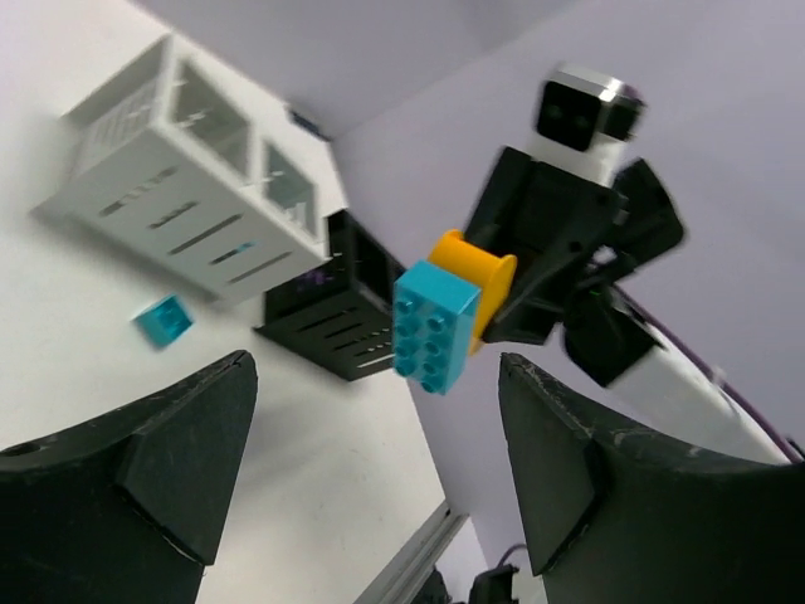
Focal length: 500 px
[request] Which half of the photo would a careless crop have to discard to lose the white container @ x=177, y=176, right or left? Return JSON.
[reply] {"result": "left"}
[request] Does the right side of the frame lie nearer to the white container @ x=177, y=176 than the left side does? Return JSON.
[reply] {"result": "no"}
